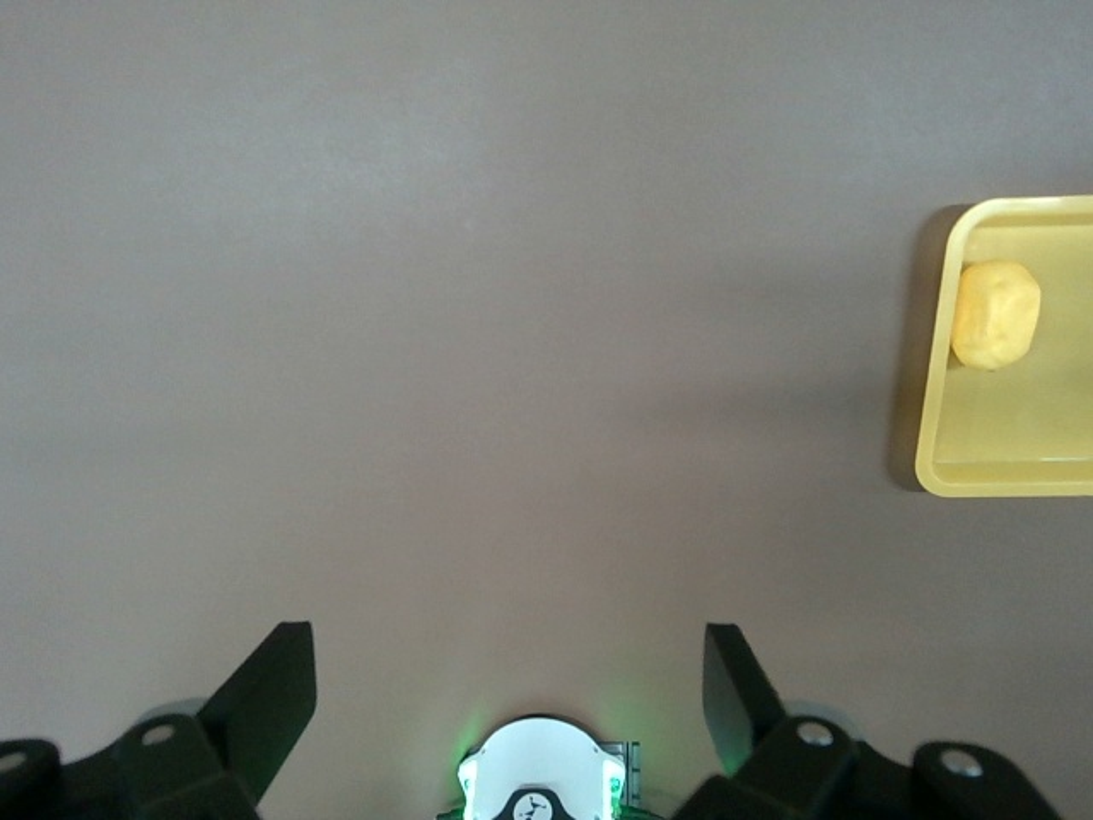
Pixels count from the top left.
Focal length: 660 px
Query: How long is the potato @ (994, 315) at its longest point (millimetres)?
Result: ~88 millimetres
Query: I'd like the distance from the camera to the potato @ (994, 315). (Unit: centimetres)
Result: ~53 centimetres
